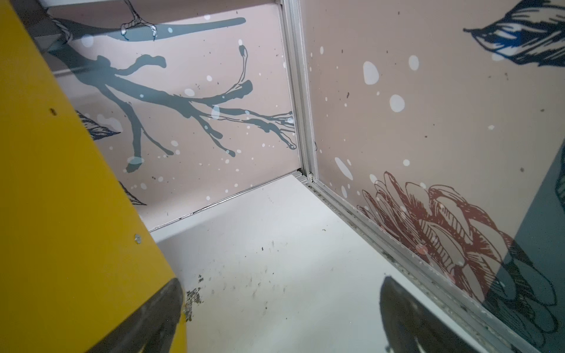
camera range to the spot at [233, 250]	14.5 inches
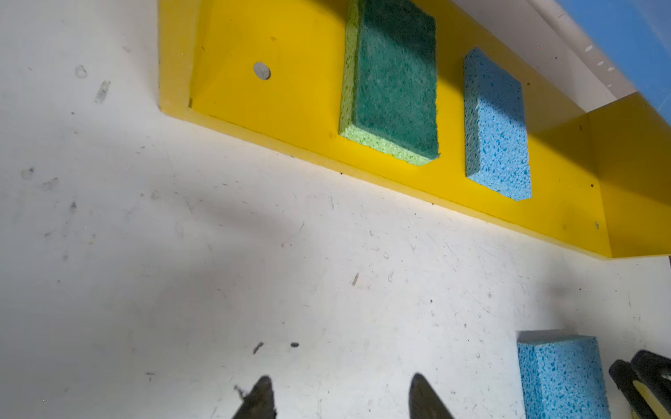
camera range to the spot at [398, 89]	7.7 inches
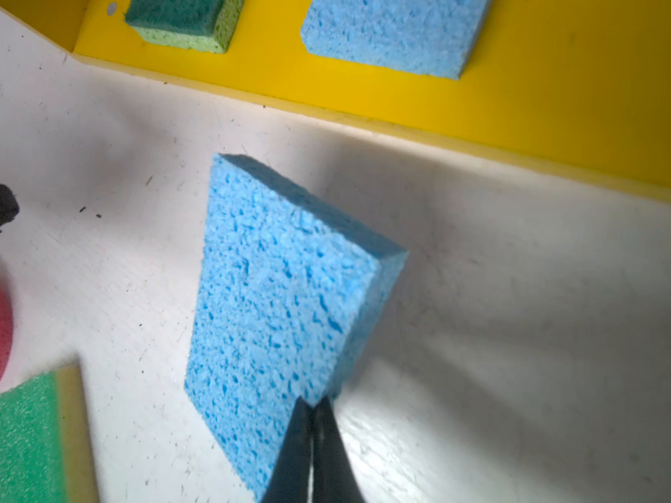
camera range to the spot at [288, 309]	3.5 inches
